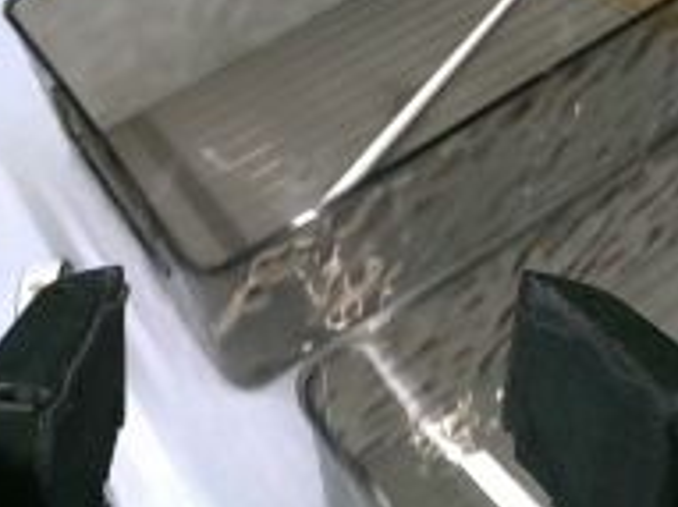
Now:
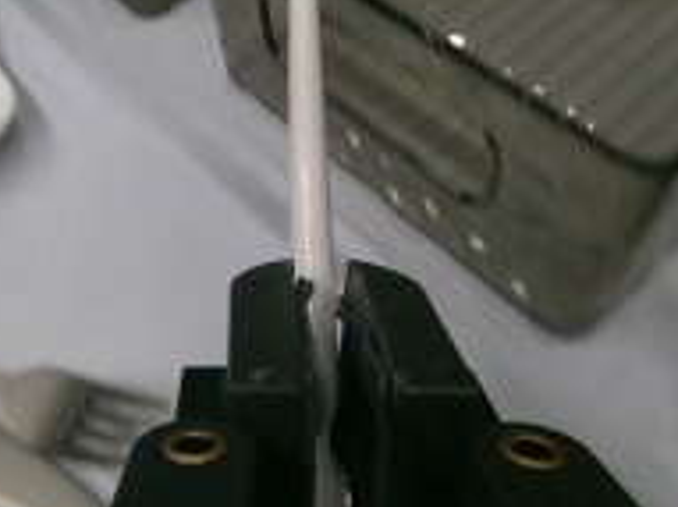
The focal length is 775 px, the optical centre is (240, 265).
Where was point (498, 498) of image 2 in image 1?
on the gripper
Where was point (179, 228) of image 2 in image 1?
out of view
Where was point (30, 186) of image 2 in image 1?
out of view
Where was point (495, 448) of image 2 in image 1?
on the gripper
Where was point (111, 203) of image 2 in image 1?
out of view
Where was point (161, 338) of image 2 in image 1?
out of view
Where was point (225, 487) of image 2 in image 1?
on the gripper
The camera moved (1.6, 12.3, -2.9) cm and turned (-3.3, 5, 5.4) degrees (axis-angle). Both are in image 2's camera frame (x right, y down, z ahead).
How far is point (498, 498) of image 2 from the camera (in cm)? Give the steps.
Match in image 1: it moves with the camera, so can't triangulate
Estimated depth ≈ 6.2 cm
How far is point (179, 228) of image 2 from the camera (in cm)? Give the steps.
Match in image 1: out of view, so can't triangulate
Estimated depth ≈ 24.4 cm
